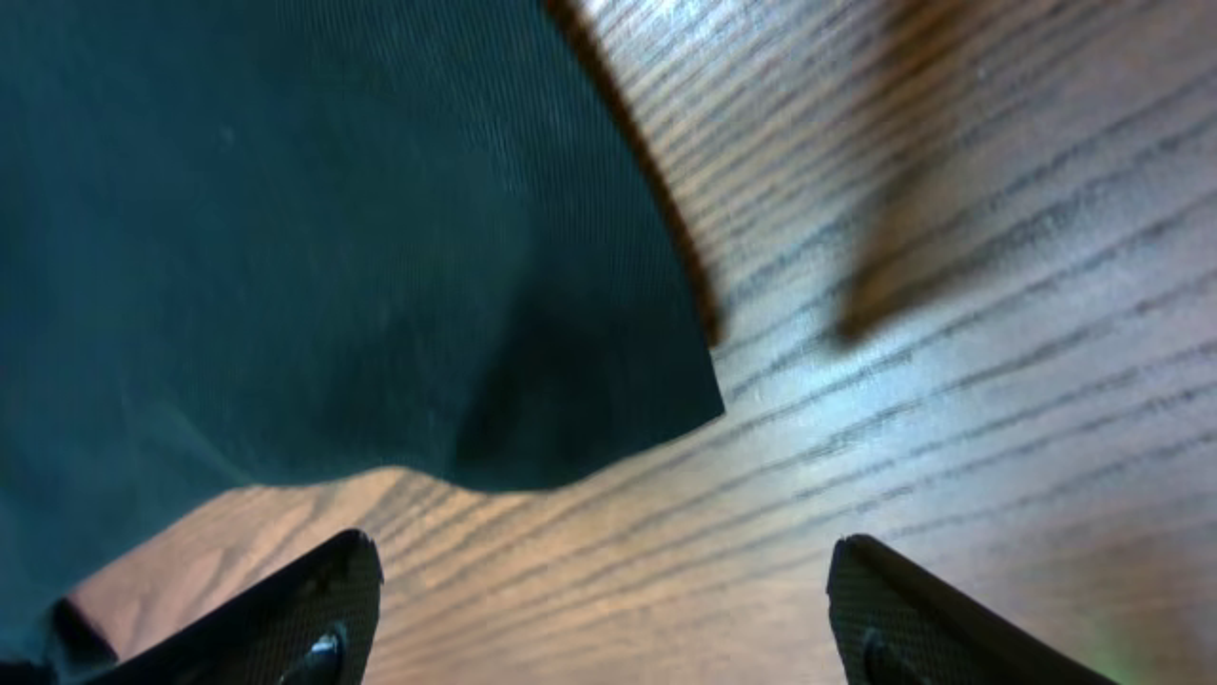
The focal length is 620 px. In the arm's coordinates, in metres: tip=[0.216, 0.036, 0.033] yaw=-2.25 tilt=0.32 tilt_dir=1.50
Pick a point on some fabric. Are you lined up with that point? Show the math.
Fabric: pixel (345, 278)
Where the gripper would land: (656, 397)
Error right in the image ≈ -0.069 m
Error up in the image ≈ 0.017 m
Image right, in the arm's axes = (cos(yaw), sin(yaw)) = (cos(-2.25), sin(-2.25)) = (-0.628, -0.778)
Image up, in the arm's axes = (-sin(yaw), cos(yaw)) = (0.778, -0.628)
Move = error right · image right + error up · image up = -0.069 · (-0.628, -0.778) + 0.017 · (0.778, -0.628) = (0.057, 0.043) m
Goal = tip + move = (0.216, 0.036) + (0.057, 0.043) = (0.273, 0.079) m
Length of the move = √(0.057² + 0.043²) = 0.071 m
Lined up (within 0.02 m)? 0.071 ≥ 0.02, so no
